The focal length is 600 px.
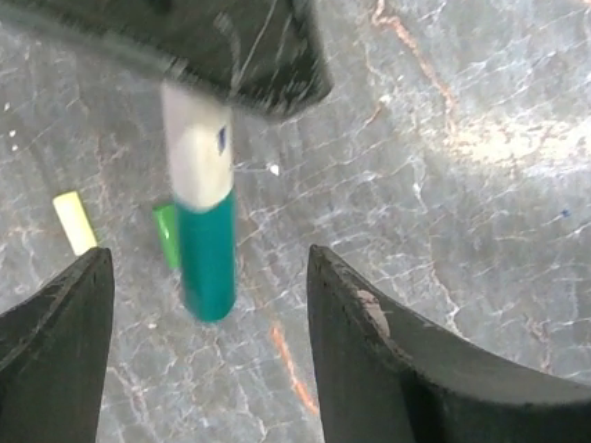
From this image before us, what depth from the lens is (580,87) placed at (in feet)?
0.857

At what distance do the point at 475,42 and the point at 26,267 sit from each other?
0.244 m

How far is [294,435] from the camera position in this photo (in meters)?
0.325

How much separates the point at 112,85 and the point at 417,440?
24.1cm

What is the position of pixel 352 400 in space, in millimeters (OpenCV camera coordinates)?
(9, 29, 101)

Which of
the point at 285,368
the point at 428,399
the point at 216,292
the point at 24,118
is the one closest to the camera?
the point at 428,399

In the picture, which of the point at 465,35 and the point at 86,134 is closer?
the point at 465,35

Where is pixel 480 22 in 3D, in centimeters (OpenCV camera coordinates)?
(7.6, -8.3, 25.5)

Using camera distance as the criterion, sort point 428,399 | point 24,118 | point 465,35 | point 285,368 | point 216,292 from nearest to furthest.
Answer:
point 428,399
point 216,292
point 465,35
point 24,118
point 285,368

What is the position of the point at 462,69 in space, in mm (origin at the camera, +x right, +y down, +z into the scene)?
(70, -65, 261)

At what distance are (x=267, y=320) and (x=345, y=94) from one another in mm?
118

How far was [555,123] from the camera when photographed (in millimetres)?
266

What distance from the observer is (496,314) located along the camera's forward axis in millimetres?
296

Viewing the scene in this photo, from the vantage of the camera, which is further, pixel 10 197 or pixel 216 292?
pixel 10 197

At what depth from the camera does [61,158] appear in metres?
0.284

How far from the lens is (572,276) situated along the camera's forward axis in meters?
0.288

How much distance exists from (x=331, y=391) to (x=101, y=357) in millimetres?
50

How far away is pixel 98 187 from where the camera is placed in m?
0.288

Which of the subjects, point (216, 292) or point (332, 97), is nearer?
point (216, 292)

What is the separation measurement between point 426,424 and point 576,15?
235 millimetres

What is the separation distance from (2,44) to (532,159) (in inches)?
9.80

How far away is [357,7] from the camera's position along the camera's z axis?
25.5cm

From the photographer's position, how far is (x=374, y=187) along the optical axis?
28.0 centimetres
